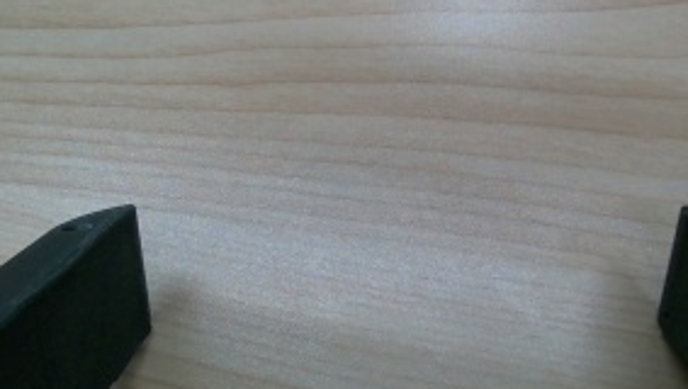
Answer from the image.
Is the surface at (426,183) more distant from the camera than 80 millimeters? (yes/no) Yes.
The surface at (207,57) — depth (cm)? 13.5 centimeters.
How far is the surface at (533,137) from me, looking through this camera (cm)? 12.0 centimeters.
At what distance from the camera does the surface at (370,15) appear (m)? 0.138 meters.
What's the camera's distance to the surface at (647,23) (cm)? 13.2 centimeters.
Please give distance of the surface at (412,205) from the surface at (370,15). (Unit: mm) 55 millimeters.
